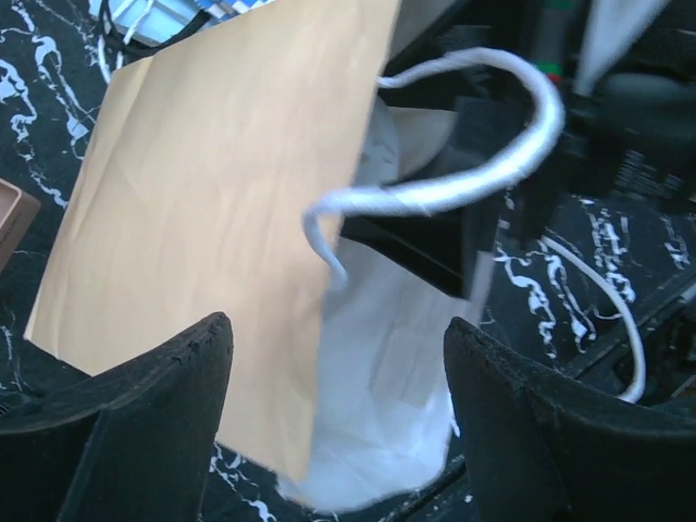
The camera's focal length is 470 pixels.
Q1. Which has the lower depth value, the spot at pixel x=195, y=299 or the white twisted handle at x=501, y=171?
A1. the white twisted handle at x=501, y=171

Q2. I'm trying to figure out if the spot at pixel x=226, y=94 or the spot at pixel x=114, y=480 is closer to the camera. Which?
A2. the spot at pixel x=114, y=480

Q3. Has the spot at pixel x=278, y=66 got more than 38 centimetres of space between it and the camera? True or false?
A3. false

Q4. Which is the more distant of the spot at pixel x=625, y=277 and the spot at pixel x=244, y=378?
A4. the spot at pixel x=625, y=277

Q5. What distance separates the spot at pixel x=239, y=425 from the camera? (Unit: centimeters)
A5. 17.9 centimetres

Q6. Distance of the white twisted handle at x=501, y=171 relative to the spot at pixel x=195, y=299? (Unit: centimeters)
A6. 14.7 centimetres

